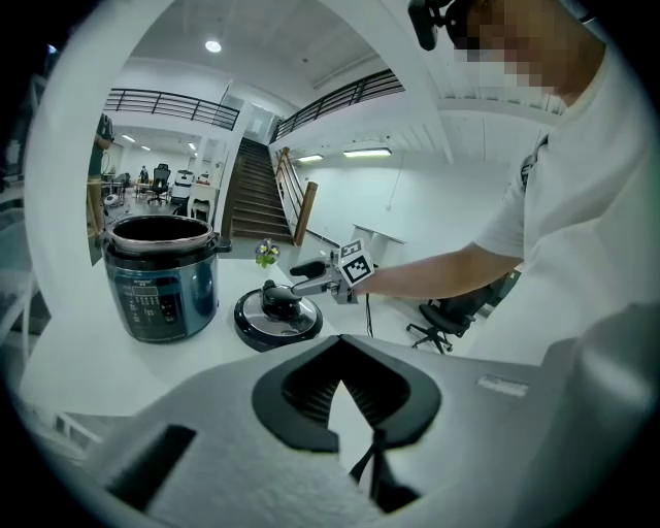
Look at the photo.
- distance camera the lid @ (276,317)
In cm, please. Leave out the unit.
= 36.0
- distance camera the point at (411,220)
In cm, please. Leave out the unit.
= 270.7
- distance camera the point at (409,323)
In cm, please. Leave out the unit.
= 205.6
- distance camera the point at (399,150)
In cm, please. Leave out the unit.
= 278.3
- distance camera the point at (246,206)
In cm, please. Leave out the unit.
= 291.0
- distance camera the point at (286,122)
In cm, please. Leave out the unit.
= 431.9
